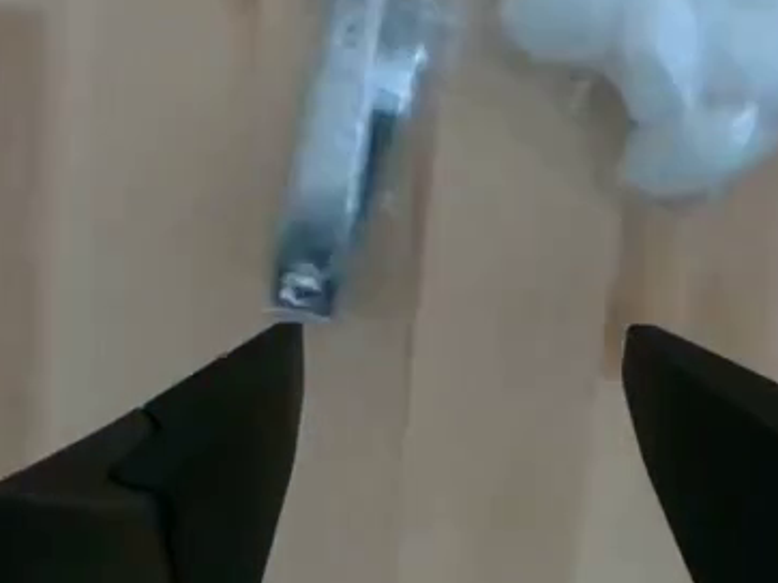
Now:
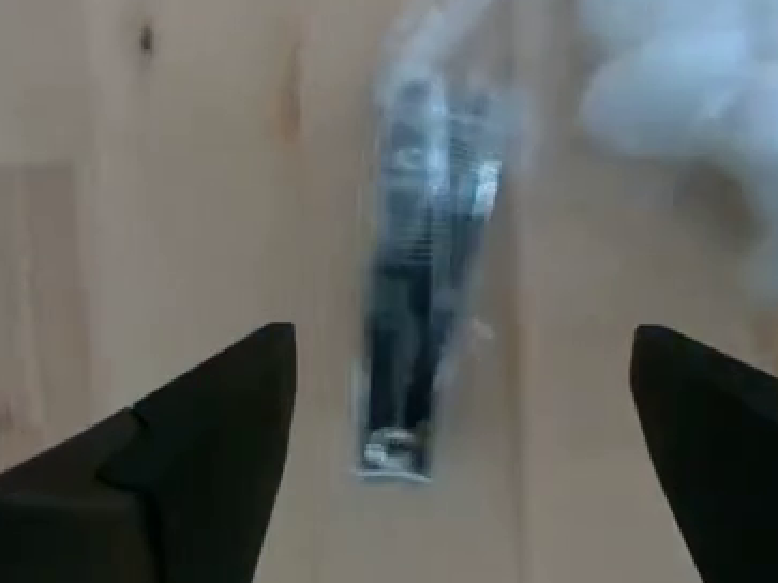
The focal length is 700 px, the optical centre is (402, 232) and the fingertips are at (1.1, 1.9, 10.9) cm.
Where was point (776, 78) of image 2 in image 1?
out of view
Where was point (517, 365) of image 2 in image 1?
[421, 233]
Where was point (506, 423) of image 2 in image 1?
[407, 285]
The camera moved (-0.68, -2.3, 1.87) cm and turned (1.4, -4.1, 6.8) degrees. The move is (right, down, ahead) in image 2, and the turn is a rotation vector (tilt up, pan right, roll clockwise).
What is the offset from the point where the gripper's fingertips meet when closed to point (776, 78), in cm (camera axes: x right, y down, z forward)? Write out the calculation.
In image 1: out of view, so can't triangulate
Estimated depth ≈ 10.7 cm
Right of the camera = (x - centre x) * depth / focal length = (776 - 402) * 10.7 / 700 = 5.7 cm
Down from the camera = (y - centre y) * depth / focal length = (78 - 232) * 10.7 / 700 = -2.4 cm
Offset = (right, down, depth) - fingertips = (5.7, -2.4, 10.7) - (1.1, 1.9, 10.9) = (4.6, -4.3, -0.2) cm
Would the fingertips close on that exact spot? no
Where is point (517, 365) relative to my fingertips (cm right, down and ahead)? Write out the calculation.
In image 1: (421, 233)
Lens distortion: small
Corrected for the turn = (421, 233) rotated by (-1.4, 4.1, -6.8) degrees = (472, 245)
Shift in y = 245 - 365 = -120 px
Pixels from centre = 245 - 232 = 13 px
Depth = (focal length * move down - pixels from centre * move ahead) / shift = (700 * (-2.3) - 13 * 1.87) / (-120) = (-1610 - 24.31) / (-120) = -1634.31 / (-120) = 13.6 cm
Right of the camera = (x - centre x) * depth / focal length = (517 - 402) * 13.6 / 700 = 2.2 cm
Down from the camera = (y - centre y) * depth / focal length = (365 - 232) * 13.6 / 700 = 2.6 cm
Offset = (right, down, depth) - fingertips = (2.2, 2.6, 13.6) - (1.1, 1.9, 10.9) = (1.1, 0.7, 2.7) cm
Would the fingertips close on that exact spot? no
